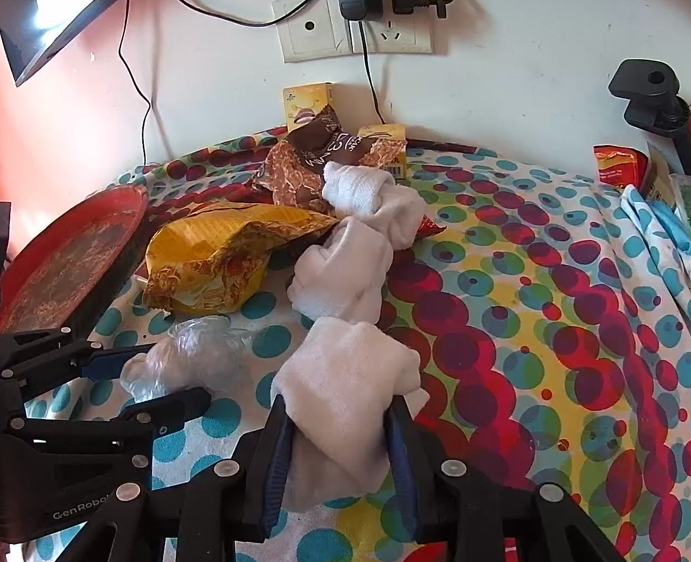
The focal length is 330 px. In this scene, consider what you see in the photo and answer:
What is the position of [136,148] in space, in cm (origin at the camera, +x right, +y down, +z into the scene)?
(-37.3, -25.3, 48.6)

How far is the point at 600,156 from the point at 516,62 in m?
0.137

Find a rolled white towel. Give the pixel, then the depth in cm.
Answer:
(346, 379), 11.1 cm

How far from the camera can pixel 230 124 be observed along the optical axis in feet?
1.355

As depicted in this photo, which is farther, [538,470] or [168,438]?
[168,438]

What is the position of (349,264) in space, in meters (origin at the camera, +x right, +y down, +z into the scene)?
(0.002, -0.008, 0.159)

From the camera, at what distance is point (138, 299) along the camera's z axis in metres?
0.229

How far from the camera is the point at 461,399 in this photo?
15.1 centimetres

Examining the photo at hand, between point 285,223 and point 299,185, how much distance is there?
7.8cm

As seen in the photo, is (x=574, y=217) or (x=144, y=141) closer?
(x=574, y=217)

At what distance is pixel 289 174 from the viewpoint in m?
0.240

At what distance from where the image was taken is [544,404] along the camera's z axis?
140 millimetres

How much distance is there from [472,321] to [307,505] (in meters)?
0.135

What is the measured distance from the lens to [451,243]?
0.235 m

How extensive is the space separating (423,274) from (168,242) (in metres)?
0.158

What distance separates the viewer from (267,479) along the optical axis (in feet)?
0.228

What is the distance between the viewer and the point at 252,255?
20.0cm

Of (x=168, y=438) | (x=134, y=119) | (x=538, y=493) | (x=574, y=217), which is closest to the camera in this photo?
(x=538, y=493)
